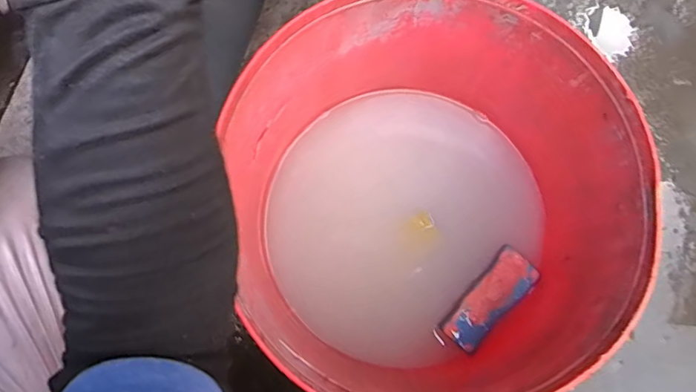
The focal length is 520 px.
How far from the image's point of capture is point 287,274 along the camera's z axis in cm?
59.8

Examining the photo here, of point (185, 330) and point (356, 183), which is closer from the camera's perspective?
point (185, 330)

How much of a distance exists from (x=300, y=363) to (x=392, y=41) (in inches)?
10.82

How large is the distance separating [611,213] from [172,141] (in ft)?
1.095

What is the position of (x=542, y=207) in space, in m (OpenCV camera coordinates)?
(0.190, 0.011, 0.512)

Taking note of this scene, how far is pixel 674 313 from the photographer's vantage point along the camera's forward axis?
0.690 m

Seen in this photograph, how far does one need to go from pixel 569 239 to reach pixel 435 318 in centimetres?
14.0

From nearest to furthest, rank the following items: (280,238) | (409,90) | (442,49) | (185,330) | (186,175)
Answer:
(186,175) < (185,330) < (442,49) < (409,90) < (280,238)

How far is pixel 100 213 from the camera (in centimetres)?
21.0

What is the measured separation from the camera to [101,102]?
0.627 feet

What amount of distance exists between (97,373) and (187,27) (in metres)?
0.149

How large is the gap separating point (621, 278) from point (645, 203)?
5.6cm

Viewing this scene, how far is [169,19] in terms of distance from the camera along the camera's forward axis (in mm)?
184

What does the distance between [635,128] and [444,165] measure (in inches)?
9.94

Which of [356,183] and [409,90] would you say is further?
[356,183]

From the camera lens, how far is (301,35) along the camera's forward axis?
15.21 inches

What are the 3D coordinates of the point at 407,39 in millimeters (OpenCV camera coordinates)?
(52, -135, 453)

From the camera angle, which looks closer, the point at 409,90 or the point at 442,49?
the point at 442,49

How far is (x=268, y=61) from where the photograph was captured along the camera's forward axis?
0.378m

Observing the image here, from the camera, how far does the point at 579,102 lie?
409 mm

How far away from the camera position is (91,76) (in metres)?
0.188

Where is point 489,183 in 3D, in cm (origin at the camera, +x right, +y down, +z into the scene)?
(15.2, -1.4, 56.2)

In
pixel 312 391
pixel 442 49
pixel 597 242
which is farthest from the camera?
pixel 442 49
